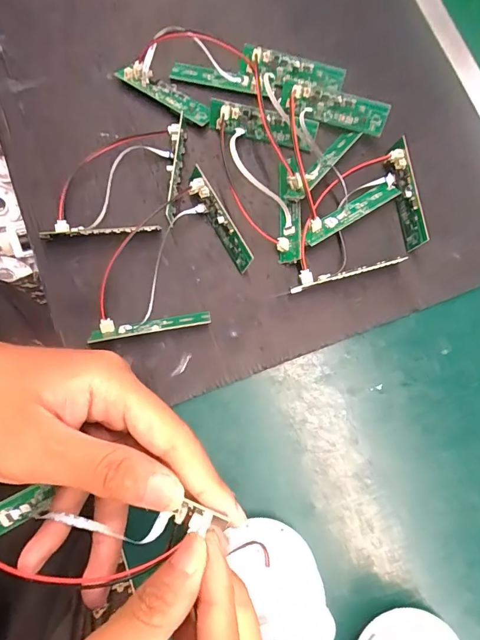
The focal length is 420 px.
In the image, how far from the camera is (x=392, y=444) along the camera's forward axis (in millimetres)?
289

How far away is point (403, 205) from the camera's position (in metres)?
0.309

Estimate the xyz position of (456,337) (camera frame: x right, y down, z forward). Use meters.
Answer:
(0.156, 0.013, 0.305)

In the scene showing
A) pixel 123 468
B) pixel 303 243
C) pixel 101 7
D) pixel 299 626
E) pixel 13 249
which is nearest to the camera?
pixel 123 468

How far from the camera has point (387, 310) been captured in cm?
30.2

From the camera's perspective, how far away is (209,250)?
30.9 centimetres

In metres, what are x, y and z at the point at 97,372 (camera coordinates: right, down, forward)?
(-0.059, 0.022, 0.175)

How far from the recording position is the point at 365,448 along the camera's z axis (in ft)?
0.949

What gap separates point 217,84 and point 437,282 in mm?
225

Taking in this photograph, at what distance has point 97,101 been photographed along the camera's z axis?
1.115 ft

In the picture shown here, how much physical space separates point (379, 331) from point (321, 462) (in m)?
0.100

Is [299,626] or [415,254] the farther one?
[415,254]

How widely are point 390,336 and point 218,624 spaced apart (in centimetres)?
21.3

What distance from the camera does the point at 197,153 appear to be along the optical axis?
0.328 m

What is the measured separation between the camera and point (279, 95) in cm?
33.2

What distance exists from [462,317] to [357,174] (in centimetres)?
12.9

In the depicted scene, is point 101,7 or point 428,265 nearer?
point 428,265

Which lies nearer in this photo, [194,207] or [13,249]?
[194,207]

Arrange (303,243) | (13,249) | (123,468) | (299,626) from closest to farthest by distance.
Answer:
(123,468)
(299,626)
(303,243)
(13,249)

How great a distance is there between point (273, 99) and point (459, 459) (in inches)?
11.52

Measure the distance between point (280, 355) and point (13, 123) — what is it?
279mm

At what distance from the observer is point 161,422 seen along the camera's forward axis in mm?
175

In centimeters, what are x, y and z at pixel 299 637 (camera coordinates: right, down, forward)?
(2.9, 15.3, 20.4)
